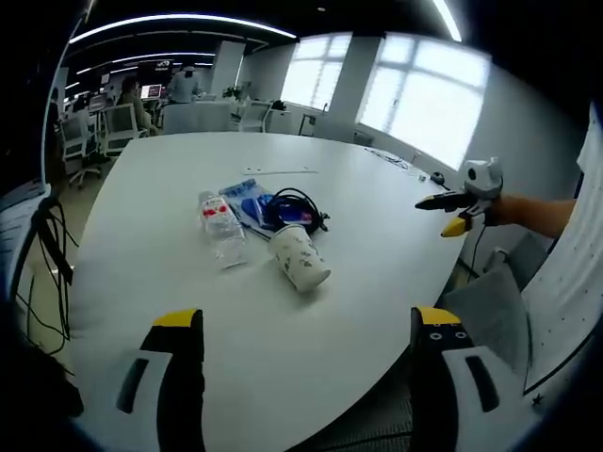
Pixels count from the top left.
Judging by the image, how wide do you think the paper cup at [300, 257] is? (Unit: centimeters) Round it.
About 6 centimeters.
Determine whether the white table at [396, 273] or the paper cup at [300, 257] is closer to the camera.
Should be the paper cup.
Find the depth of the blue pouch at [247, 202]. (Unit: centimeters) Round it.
I'd estimate 42 centimeters.
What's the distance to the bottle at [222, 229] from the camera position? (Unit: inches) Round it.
It's roughly 11 inches from the lens.
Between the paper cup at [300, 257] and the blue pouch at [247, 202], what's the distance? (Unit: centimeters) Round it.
Roughly 21 centimeters.
